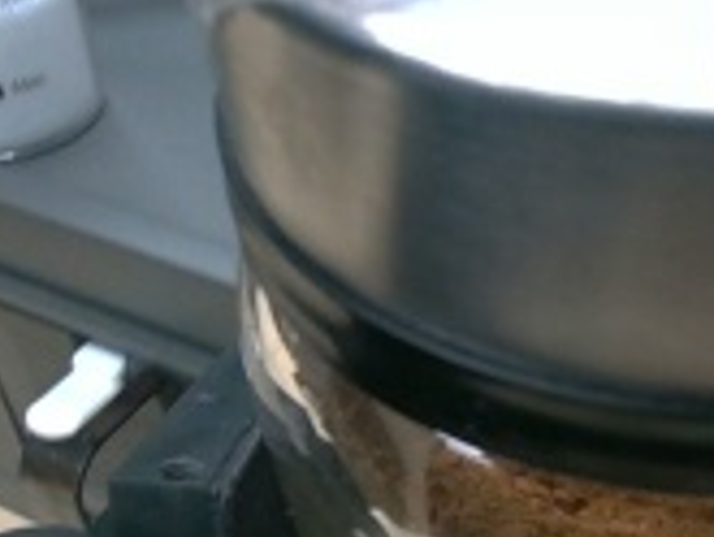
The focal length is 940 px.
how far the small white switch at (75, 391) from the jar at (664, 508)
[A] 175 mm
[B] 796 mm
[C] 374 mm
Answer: [A] 175 mm
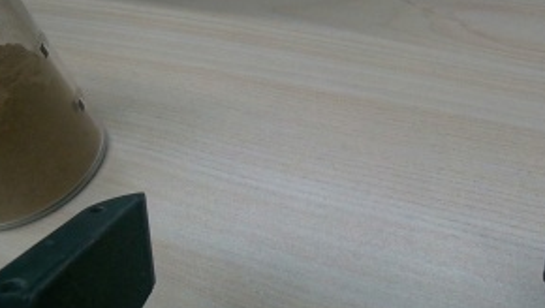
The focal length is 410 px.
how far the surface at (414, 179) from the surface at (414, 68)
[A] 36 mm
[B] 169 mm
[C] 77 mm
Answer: [C] 77 mm
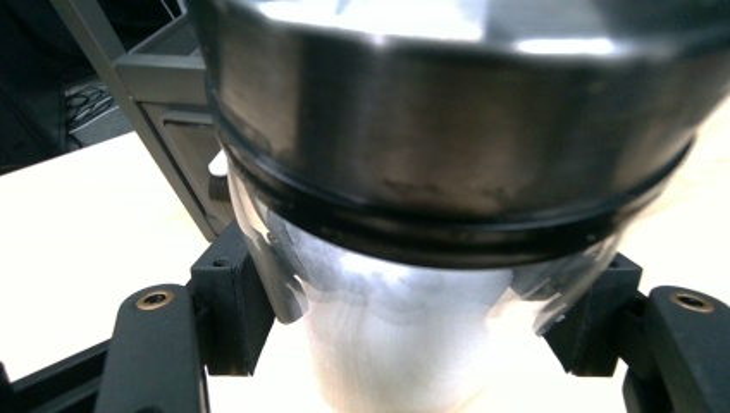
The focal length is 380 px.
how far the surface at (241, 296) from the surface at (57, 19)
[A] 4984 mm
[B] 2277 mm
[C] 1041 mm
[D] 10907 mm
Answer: [B] 2277 mm
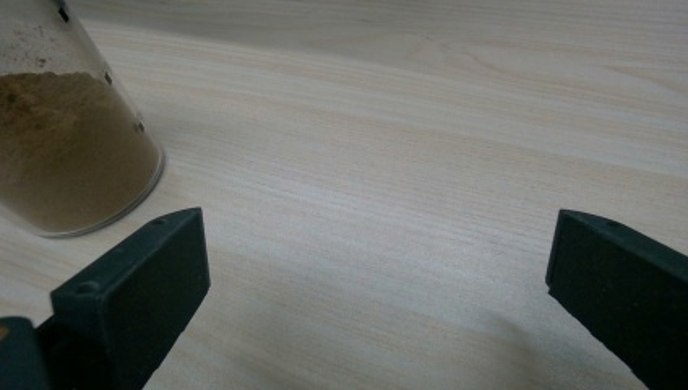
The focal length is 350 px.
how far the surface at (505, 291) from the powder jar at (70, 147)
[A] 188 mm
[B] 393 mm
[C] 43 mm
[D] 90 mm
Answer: [A] 188 mm
